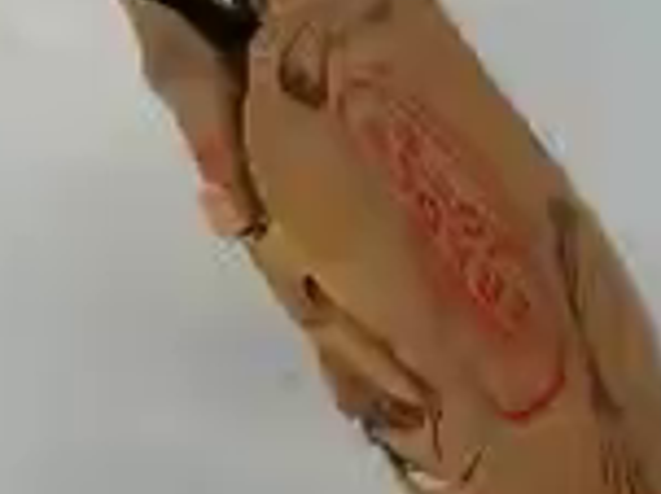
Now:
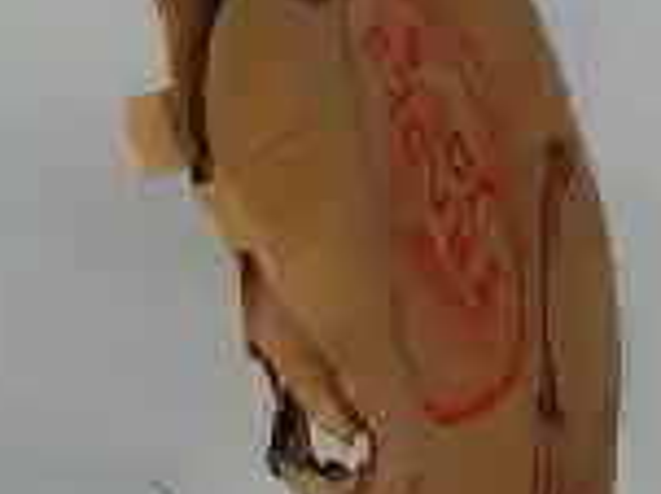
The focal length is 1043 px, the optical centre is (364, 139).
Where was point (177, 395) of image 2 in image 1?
out of view
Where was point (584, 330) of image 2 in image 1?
[621, 344]
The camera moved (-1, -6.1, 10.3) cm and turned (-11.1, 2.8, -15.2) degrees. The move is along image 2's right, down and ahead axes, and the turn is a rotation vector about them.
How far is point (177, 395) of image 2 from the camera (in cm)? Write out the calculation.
Match in image 1: out of view, so can't triangulate
Depth by eye: about 61.6 cm
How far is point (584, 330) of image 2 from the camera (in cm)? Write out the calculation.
Match in image 1: (621, 344)
Lens distortion: small
With the camera's turn undone = (621, 344) rotated by (11.1, -2.8, 15.2) degrees = (528, 192)
Parallax in y = 192 - 330 = -138 px
Pixels from centre = 192 - 139 = 53 px
Depth = (focal length * move down - pixels from centre * move ahead) / parallax = (1043 * (-6.1) - 53 * 10.3) / (-138) = (-6362.3 - 545.9) / (-138) = -6908.2 / (-138) = 50.1 cm
